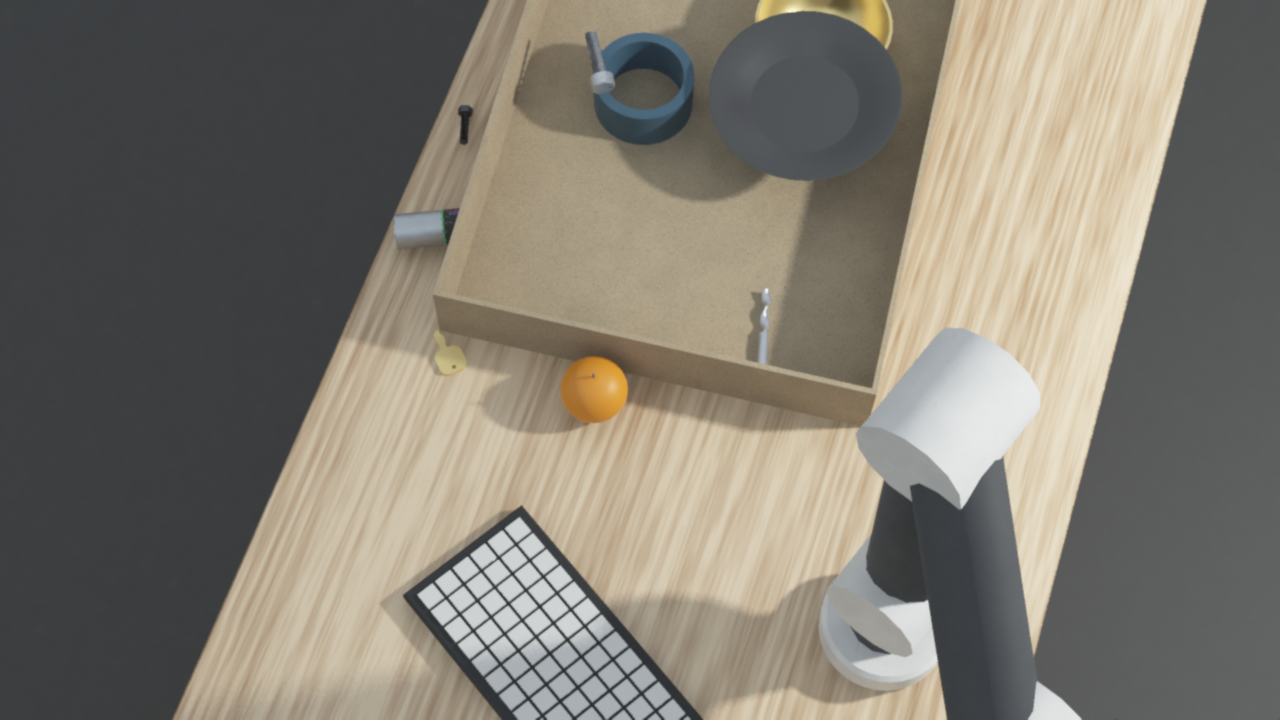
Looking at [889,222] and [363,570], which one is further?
[889,222]

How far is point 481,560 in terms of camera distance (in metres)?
1.730

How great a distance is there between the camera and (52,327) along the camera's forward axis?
101.61 inches

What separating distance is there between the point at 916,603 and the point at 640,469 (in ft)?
1.074

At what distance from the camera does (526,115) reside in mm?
1930

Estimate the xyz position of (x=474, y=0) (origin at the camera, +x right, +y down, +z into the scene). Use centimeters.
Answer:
(-23.1, -50.2, 279.3)

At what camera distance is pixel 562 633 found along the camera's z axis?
1.707 meters

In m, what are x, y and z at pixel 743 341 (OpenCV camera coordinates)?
(0.095, -0.017, 1.834)

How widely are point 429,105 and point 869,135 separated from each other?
3.319 ft

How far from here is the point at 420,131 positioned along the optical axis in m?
2.706

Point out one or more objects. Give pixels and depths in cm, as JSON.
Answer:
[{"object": "plate", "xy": [805, 95], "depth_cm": 188.3}]

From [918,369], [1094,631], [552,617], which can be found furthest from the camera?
[1094,631]

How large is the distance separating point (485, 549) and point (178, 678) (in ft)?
2.654

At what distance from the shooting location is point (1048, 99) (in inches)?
76.63

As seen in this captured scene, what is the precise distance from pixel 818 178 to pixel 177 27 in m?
1.271

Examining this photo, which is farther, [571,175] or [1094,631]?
[1094,631]

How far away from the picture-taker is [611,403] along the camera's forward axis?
5.787 feet

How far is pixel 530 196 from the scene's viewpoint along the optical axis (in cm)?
189.4
